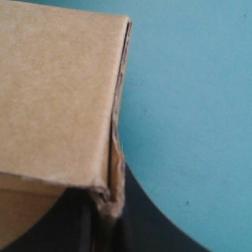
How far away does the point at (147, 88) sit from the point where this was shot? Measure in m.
approx. 0.270 m
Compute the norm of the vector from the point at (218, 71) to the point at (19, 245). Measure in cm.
approx. 24.1 cm
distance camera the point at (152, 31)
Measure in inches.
approx. 10.5 in
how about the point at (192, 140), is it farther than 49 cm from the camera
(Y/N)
N
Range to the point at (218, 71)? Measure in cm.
approx. 27.0 cm
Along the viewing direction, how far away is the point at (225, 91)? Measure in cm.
approx. 27.1 cm
